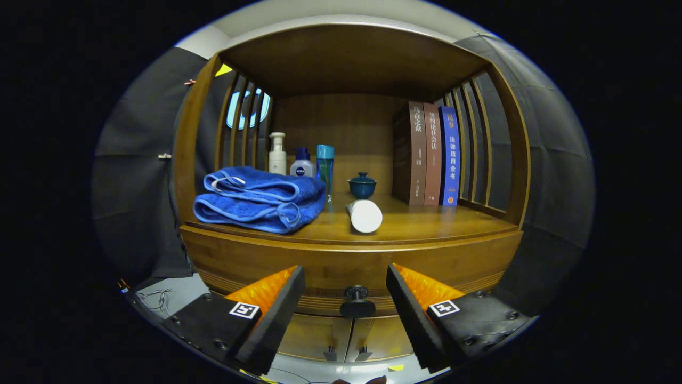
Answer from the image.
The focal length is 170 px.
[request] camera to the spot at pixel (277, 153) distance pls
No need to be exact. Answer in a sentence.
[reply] It's 0.37 metres away.
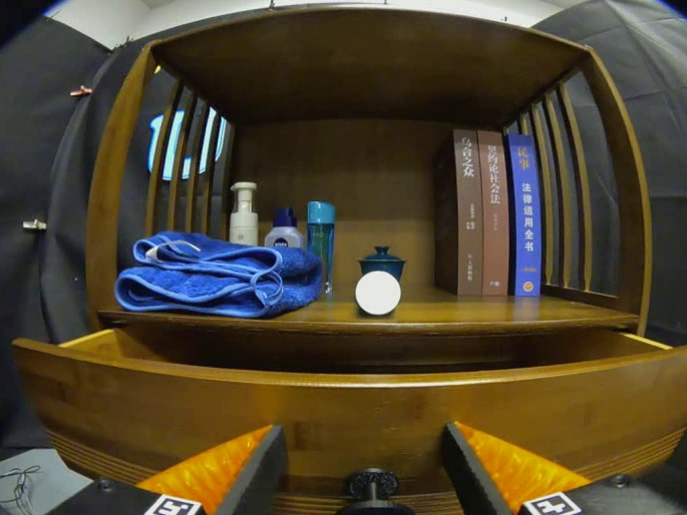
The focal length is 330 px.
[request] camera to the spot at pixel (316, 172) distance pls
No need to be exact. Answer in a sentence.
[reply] It's 0.59 metres away.
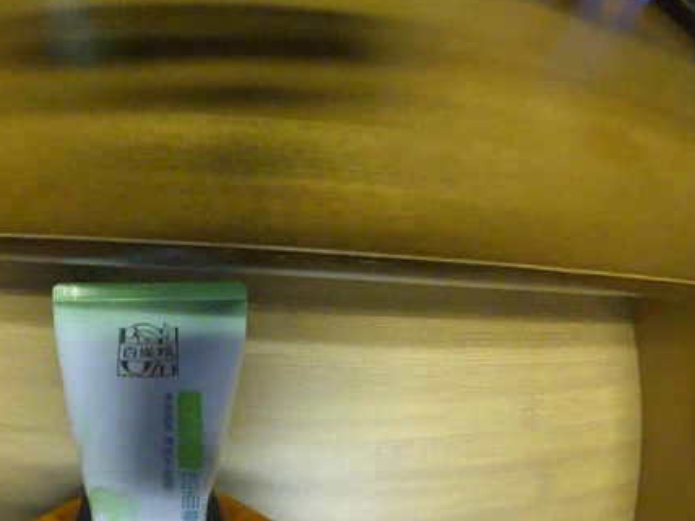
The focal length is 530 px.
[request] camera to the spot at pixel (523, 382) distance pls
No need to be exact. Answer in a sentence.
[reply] It's 0.23 metres away.
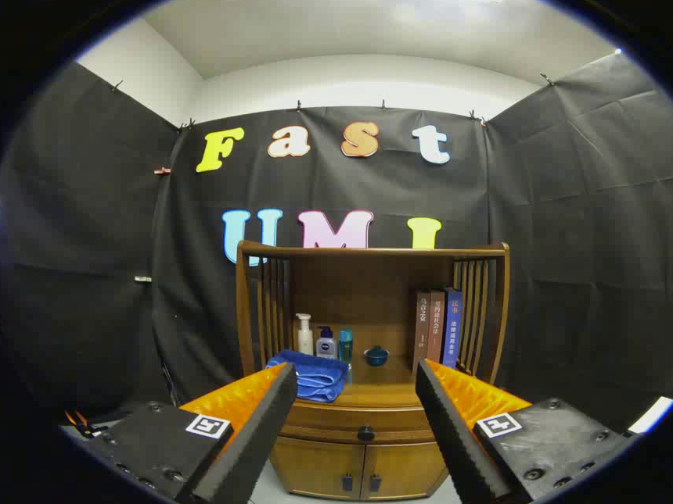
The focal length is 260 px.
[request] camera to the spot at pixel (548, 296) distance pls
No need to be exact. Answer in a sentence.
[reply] It's 0.74 metres away.
